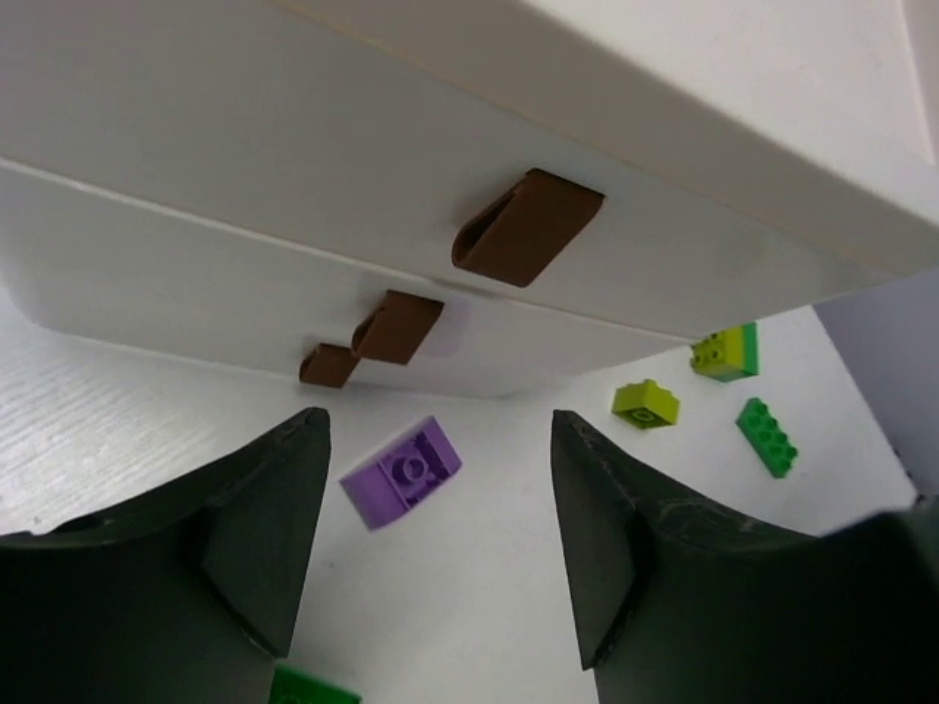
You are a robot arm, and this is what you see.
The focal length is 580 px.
**Tell me, which is farther from the gripper's fingertips: the purple brick at 405,473 or the green brick at 760,429?**
green brick

**Is the gripper on the left-hand side of the yellow-green lego at 643,404?**
Yes

